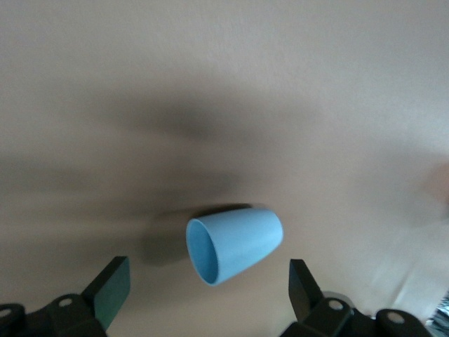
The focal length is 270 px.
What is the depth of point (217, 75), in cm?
27.8
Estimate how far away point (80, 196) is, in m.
0.26
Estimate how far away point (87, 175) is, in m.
0.25
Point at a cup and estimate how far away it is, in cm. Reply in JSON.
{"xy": [234, 242], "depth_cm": 29.2}
